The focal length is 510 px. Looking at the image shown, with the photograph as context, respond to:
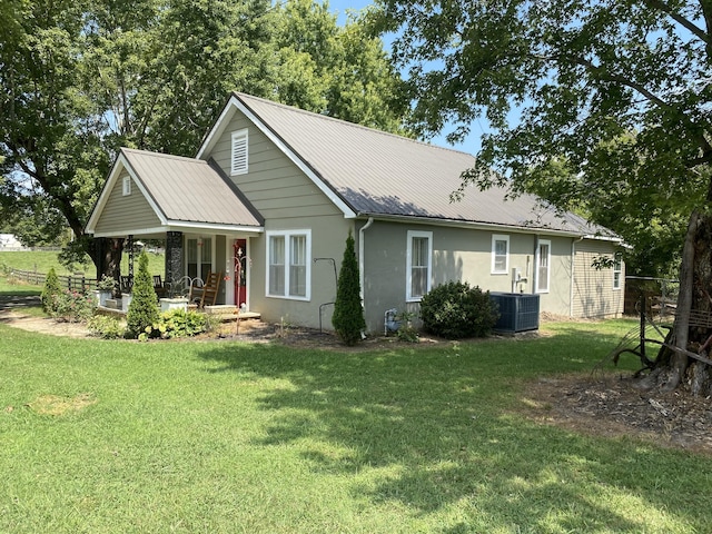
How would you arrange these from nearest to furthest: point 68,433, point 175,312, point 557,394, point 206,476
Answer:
point 206,476
point 68,433
point 557,394
point 175,312

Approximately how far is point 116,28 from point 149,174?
35.4 feet

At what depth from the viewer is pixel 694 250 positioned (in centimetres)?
656

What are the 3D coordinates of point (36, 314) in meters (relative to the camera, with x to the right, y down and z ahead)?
(-9.87, 1.46, 15.62)

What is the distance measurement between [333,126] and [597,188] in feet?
32.2

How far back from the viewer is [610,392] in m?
6.77

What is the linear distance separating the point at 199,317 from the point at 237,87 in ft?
38.6

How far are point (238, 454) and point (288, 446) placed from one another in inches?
18.7

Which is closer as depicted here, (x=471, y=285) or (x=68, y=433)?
(x=68, y=433)

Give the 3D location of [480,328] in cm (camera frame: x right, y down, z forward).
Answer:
(294, 146, 1201)

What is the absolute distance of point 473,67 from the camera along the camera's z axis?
7.30 m

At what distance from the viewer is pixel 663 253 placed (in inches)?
339

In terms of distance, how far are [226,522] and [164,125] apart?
1977cm

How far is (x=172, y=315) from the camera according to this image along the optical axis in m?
11.2

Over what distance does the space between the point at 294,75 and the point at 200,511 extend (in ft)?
73.8

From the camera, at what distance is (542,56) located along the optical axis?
7336mm

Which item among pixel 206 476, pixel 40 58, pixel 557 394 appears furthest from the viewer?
pixel 40 58

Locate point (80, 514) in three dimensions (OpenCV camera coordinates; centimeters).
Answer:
(-189, 170, 347)

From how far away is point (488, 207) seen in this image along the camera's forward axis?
1542 cm

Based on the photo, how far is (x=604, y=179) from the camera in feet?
23.9

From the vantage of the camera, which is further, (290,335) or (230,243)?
(230,243)

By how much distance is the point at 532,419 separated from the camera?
18.9 ft

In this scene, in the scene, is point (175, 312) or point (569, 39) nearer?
point (569, 39)
